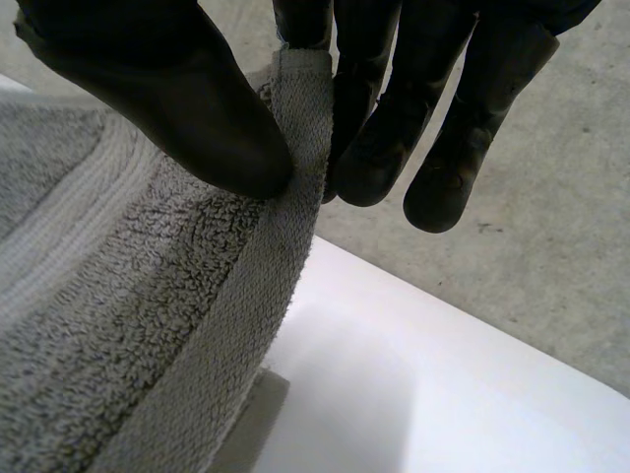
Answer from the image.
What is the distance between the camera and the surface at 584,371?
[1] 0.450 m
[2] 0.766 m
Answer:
1
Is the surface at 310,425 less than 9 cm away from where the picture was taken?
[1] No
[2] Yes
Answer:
1
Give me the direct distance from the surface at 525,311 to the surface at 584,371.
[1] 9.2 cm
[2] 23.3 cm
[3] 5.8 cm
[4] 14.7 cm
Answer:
1
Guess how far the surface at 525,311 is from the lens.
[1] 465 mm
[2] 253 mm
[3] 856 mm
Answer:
1
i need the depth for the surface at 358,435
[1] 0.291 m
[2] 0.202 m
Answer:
2
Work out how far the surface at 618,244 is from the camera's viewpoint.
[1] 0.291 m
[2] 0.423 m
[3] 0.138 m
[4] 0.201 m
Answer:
2
